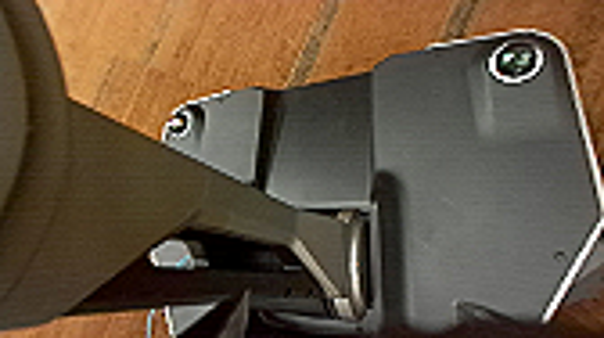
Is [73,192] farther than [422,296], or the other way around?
[422,296]

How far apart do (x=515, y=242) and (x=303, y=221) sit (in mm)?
239

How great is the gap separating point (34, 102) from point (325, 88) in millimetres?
510

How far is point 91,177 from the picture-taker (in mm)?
114

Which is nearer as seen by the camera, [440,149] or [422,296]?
[422,296]

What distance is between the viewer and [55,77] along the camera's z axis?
91 millimetres

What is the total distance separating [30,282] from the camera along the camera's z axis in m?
0.10

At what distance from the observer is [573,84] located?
369 mm

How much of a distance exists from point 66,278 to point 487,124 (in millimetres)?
429

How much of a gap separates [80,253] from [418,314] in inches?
13.41

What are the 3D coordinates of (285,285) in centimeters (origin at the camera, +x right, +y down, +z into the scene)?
(-1.3, 9.8, 27.1)

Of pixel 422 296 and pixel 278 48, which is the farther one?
pixel 278 48

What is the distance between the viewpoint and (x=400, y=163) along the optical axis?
1.368 feet

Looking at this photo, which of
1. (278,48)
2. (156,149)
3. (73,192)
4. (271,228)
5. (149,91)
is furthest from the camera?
(149,91)

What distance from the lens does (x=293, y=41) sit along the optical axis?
0.87 meters

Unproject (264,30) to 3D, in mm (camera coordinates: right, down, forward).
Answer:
(-104, -387, 906)

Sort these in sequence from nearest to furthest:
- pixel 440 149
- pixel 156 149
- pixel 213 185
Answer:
pixel 156 149 → pixel 213 185 → pixel 440 149

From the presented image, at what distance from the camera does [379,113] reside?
1.484ft

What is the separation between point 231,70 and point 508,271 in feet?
2.77

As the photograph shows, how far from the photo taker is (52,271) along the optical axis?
4.18 inches

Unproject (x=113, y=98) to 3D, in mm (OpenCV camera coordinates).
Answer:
(-684, -256, 1179)

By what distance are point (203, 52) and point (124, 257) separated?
1.01m

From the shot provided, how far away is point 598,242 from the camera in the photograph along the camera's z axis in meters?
0.33
